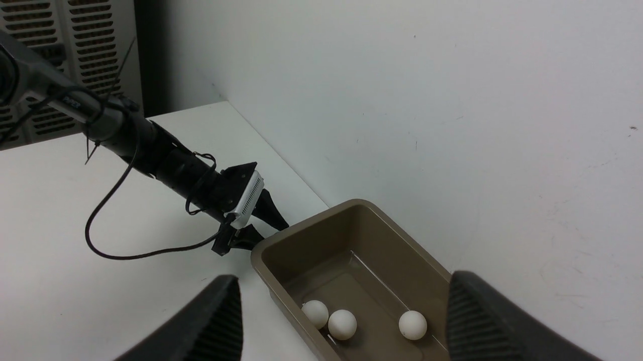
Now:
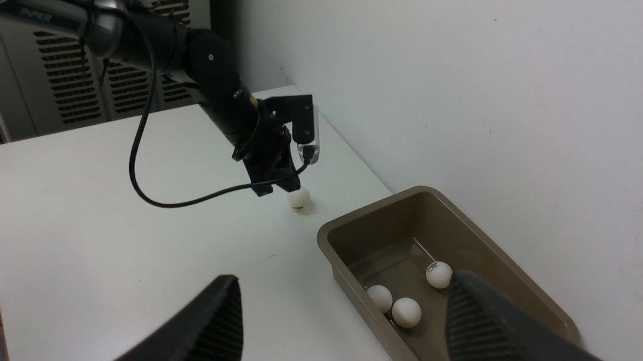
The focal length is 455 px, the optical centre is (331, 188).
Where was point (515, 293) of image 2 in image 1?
[447, 299]
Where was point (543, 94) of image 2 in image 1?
[460, 108]
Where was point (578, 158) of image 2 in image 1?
[495, 167]
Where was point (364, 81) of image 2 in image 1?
[296, 97]
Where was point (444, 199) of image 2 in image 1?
[377, 211]
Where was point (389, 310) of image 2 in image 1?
[325, 324]
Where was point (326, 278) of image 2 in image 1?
[262, 297]
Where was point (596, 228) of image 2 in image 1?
[515, 233]
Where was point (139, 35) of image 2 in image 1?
moved
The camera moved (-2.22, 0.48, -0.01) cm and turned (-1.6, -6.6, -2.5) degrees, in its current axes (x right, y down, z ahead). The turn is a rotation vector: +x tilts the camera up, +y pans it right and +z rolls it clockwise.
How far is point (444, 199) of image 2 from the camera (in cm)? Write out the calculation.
Same point in image 1: (377, 211)
Lens distortion: small
With the camera's turn undone = (377, 211) rotated by (1.6, 6.6, 2.5) degrees = (430, 202)
Shift in x = 430 - 444 = -14 px
Pixels from centre = 430 - 331 = 99 px
Depth = (focal length * move right - pixels from centre * move ahead) / shift = (455 * (-2.22) - 99 * (-0.01)) / (-14) = (-1010.1 - (-0.99)) / (-14) = -1009.11 / (-14) = 72.1 cm
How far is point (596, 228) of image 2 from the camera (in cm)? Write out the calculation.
Same point in image 1: (515, 233)
Lens distortion: small
With the camera's turn undone = (515, 233) rotated by (1.6, 6.6, 2.5) degrees = (577, 232)
Shift in x = 577 - 596 = -19 px
Pixels from centre = 577 - 331 = 246 px
Depth = (focal length * move right - pixels from centre * move ahead) / shift = (455 * (-2.22) - 246 * (-0.01)) / (-19) = (-1010.1 - (-2.46)) / (-19) = -1007.64 / (-19) = 53.0 cm
